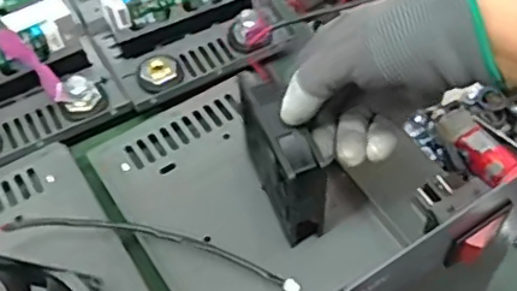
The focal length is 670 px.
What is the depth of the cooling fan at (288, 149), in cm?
45.7
